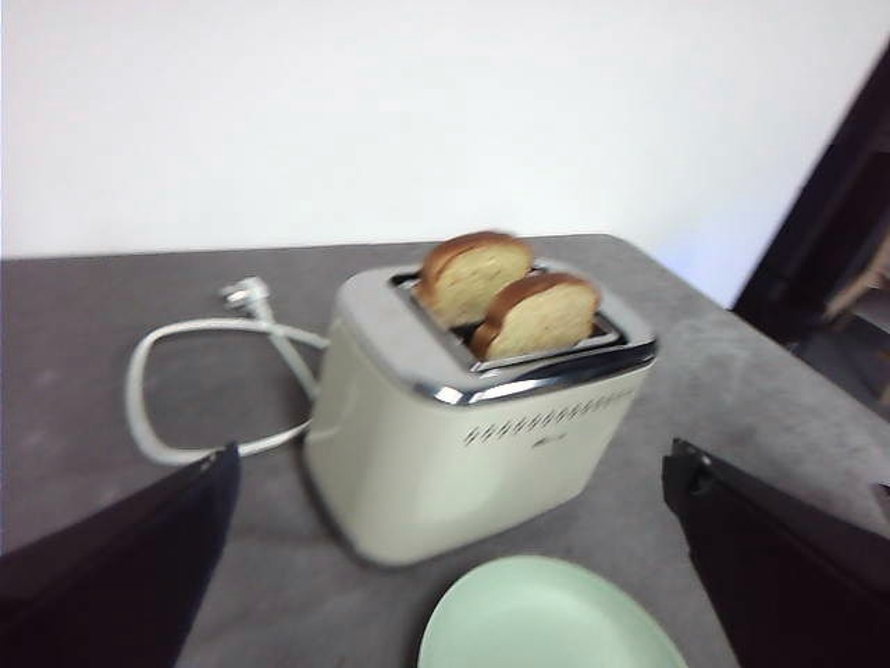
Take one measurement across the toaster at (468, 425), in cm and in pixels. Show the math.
Real size: about 24.3 cm
Edge pixels: (315, 403), (607, 445)
Size in the image = sqrt((607 - 315)^2 + (445 - 403)^2) = 295 px
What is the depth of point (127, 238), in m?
0.725
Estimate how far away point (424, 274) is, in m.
0.456
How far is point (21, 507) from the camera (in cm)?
44.2
